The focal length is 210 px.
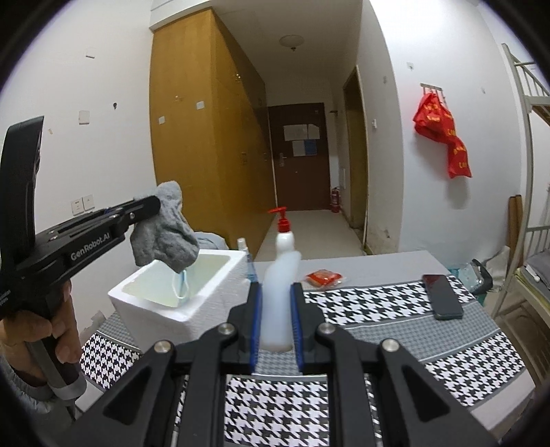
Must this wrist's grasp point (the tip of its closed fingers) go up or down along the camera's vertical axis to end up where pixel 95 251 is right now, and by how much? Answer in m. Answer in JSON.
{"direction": "up", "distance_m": 0.026}

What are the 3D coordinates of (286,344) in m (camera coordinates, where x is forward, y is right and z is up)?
(0.100, 0.006, -0.058)

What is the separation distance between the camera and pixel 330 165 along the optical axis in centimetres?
369.0

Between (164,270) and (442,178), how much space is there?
1.650 meters

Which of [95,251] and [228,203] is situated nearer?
[95,251]

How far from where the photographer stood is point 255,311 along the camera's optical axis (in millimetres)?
86

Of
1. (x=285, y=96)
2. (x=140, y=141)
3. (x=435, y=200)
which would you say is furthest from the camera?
(x=285, y=96)

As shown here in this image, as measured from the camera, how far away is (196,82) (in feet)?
3.919

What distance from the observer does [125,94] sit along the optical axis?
38.95 inches

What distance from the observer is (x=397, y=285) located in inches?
17.76

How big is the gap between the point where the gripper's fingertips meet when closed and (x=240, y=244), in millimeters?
379

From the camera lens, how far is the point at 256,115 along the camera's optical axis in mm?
2624

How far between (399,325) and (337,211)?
141.04 inches

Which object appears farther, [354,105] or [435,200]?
[354,105]

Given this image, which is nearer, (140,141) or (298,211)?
(140,141)

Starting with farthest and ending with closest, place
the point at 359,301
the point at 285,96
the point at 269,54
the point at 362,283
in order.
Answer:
the point at 285,96, the point at 269,54, the point at 362,283, the point at 359,301

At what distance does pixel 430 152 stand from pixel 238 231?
5.500ft

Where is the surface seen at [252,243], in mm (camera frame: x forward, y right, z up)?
(2296, -254, -104)

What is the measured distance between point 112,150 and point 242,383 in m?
1.495

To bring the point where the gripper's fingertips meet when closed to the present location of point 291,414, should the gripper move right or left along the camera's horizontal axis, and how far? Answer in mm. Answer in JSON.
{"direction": "right", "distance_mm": 21}

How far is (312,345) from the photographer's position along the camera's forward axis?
68 mm

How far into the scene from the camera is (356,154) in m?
2.525

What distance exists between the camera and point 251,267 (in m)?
0.526

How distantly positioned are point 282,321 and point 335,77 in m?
3.703

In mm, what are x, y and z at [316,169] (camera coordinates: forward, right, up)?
(3755, 765, 1213)

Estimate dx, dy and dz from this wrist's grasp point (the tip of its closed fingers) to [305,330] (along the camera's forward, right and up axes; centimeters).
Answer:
(-5.6, 1.0, 0.0)

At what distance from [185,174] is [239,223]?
0.662 meters
